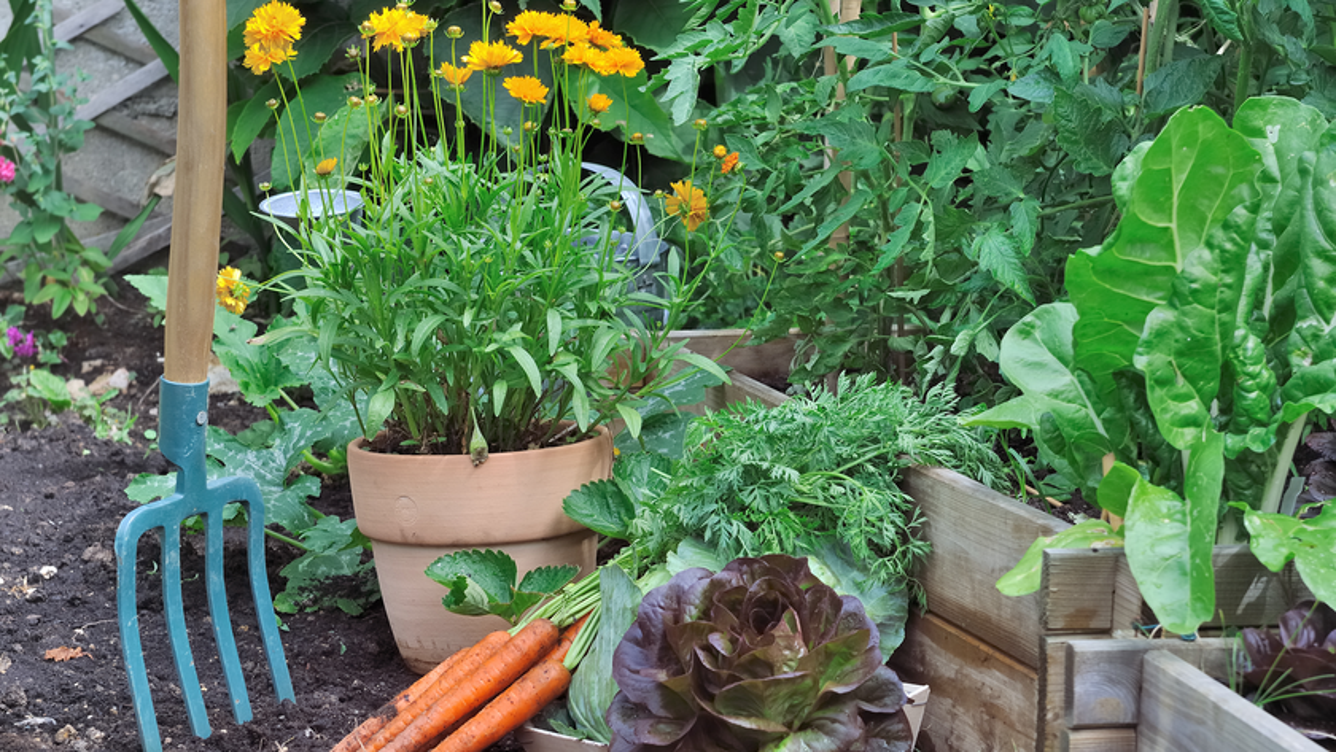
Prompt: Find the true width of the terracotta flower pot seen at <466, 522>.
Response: Something like 20.9 cm.

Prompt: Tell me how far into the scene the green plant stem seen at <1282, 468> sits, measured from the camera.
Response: The depth is 123.6 cm.

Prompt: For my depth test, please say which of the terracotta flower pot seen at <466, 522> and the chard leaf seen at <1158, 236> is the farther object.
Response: The more distant is the terracotta flower pot.

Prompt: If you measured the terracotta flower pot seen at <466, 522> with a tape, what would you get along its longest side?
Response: I'd guess 29.7 cm.

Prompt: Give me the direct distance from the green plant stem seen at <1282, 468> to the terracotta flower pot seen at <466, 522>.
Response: About 86.1 cm.

